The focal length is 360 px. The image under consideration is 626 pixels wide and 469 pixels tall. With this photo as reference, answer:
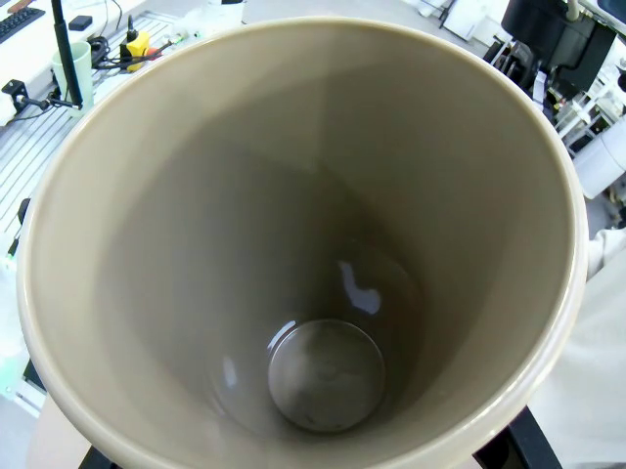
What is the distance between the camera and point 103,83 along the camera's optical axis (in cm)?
63.3

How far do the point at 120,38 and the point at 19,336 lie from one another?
77.9 centimetres

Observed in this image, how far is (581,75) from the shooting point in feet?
0.677

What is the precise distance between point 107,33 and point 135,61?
0.679 feet

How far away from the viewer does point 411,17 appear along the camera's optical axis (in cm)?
313.4

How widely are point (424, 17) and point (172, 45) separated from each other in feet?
11.802

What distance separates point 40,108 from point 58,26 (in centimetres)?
31.5

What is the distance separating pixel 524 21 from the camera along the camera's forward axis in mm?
208

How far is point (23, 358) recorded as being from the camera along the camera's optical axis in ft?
1.275

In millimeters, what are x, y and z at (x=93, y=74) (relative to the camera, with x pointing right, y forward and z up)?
(-548, 676, 410)

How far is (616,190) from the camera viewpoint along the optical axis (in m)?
2.592

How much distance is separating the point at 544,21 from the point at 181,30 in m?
0.858

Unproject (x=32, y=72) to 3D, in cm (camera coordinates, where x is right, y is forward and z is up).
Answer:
(-68.7, 58.2, 41.0)

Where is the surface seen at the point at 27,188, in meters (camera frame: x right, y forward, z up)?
(-0.567, 0.524, 0.107)

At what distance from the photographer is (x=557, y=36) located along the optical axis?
195 millimetres

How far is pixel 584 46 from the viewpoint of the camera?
0.191m

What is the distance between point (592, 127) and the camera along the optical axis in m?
2.637

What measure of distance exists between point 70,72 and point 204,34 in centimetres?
37.6
